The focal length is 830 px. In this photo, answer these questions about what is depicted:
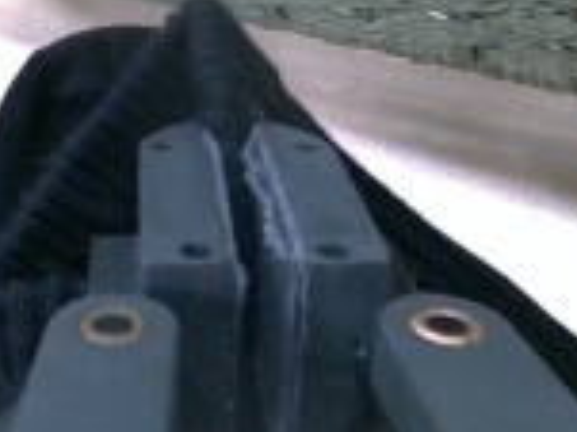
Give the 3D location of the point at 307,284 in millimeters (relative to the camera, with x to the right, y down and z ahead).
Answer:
(1, 6, 80)

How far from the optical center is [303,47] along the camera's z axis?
8.27 inches

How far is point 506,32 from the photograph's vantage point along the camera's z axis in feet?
0.559

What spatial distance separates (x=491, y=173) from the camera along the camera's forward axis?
0.577 feet

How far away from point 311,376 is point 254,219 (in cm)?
2.2

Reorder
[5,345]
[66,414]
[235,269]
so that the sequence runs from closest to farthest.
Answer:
[66,414] → [235,269] → [5,345]

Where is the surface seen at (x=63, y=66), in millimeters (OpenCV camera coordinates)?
(-59, -39, 208)

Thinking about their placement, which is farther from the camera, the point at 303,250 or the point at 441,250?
the point at 441,250

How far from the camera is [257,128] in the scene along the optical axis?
0.399 ft

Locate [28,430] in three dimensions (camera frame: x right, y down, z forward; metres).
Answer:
(-0.018, 0.015, 0.058)

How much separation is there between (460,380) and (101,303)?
0.099 feet

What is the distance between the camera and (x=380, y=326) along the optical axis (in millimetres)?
76

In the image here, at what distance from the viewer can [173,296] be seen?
0.079m

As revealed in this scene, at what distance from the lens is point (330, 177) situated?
9.7 centimetres

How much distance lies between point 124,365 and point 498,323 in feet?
0.106

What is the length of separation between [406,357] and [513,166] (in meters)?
0.112

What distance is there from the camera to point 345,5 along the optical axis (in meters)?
0.191

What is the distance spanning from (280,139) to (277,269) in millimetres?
31

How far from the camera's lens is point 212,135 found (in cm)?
11.9

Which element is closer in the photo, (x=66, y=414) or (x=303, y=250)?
(x=66, y=414)

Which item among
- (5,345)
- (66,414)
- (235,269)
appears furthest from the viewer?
(5,345)
